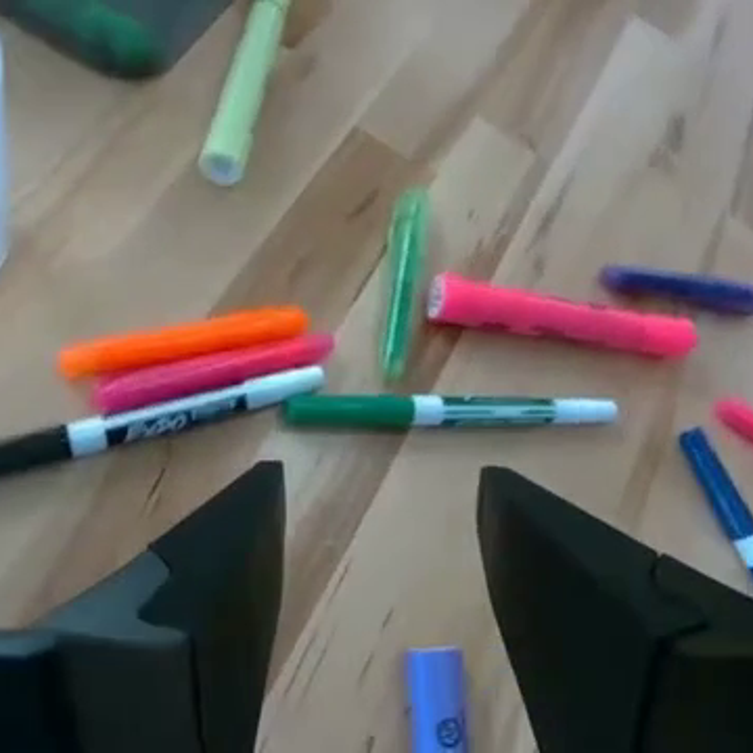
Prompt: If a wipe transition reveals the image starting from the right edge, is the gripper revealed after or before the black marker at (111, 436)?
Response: Before.

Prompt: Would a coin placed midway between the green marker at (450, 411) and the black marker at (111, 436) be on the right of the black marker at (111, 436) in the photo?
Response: Yes.

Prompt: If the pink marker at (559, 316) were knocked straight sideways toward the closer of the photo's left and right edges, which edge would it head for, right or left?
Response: Right.

